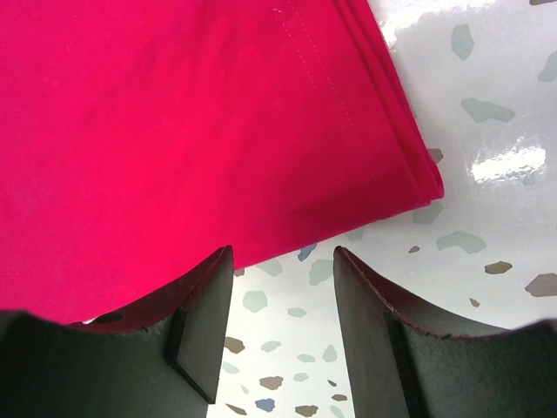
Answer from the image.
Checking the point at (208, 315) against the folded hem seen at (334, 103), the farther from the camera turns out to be the folded hem seen at (334, 103).
